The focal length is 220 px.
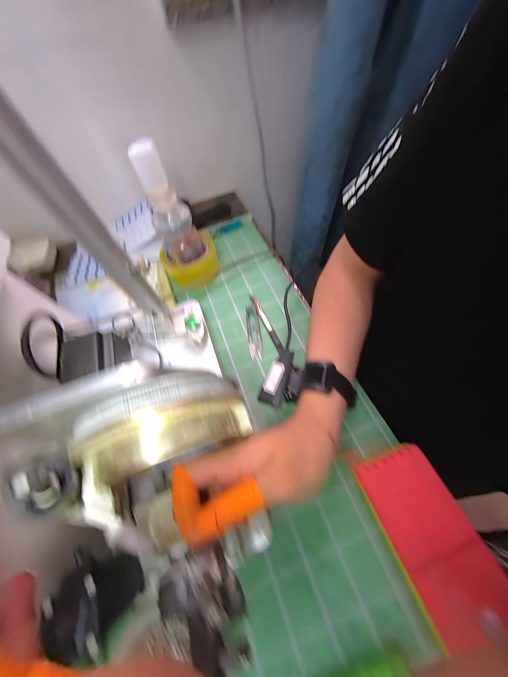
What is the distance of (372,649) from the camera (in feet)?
0.674

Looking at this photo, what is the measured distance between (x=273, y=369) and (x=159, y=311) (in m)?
0.194

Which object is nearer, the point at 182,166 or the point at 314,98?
the point at 314,98

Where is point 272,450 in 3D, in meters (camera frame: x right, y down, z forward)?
(0.014, 0.085, 0.164)

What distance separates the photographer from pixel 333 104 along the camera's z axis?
38.5cm

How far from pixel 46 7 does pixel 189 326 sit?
0.456 meters

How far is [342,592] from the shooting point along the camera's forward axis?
0.744 feet

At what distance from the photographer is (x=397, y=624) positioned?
21.1cm

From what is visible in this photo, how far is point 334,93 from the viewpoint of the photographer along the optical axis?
37.1 cm

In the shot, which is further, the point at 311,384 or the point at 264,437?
the point at 311,384

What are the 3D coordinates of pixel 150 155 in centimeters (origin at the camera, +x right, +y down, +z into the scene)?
(-13.1, -23.1, 27.2)

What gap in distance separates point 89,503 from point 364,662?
0.970 ft

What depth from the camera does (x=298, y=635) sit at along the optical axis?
0.210 meters

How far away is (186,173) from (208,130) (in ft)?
0.318

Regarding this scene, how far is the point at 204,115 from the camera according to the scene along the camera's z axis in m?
0.455

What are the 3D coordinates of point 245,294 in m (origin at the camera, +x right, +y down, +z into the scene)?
(-0.016, -0.083, 0.405)

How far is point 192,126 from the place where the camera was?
45.8 cm

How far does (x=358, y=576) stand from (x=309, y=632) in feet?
0.228

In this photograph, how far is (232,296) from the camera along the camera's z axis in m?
0.402

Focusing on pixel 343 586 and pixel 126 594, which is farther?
pixel 343 586

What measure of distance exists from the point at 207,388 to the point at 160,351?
0.757ft

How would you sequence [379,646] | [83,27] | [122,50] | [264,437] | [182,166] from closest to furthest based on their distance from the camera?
1. [264,437]
2. [379,646]
3. [83,27]
4. [122,50]
5. [182,166]

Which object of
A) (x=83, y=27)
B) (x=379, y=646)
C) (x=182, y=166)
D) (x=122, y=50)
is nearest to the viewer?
(x=379, y=646)
